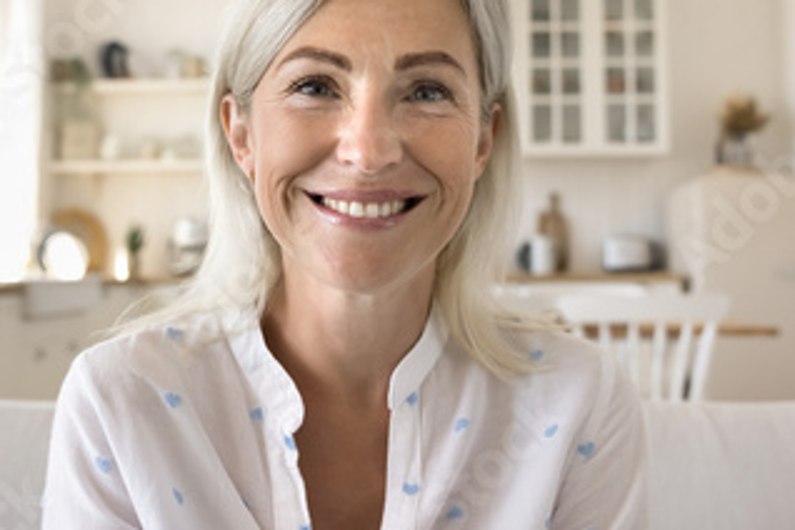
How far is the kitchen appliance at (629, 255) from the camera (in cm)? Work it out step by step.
Opposite edges: (602, 252), (664, 252)
True span ≈ 33.6 cm
Span in pixels = 664 - 602 = 62 px
Focal length ≈ 930 px
Depth = focal length × true span / span in pixels = 930 × 33.6 / 62 = 504.0 cm
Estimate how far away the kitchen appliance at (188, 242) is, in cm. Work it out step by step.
Opposite edges: (194, 217), (180, 276)
True span ≈ 33.6 cm
Span in pixels = √((194 - 180)² + (276 - 217)²) = 61 px
Depth = focal length × true span / span in pixels = 930 × 33.6 / 61 = 512.3 cm
